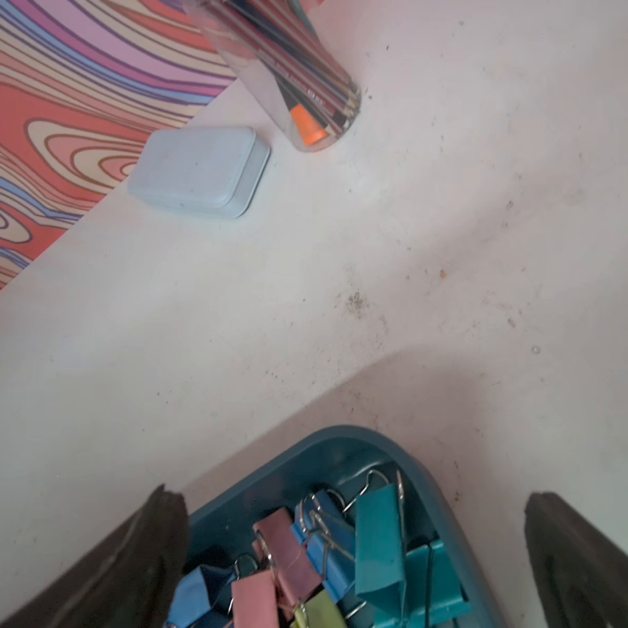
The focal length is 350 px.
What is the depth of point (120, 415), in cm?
36.3
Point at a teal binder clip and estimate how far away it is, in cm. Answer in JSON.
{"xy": [380, 572], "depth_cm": 17.1}
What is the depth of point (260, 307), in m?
0.325
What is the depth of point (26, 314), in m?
0.526
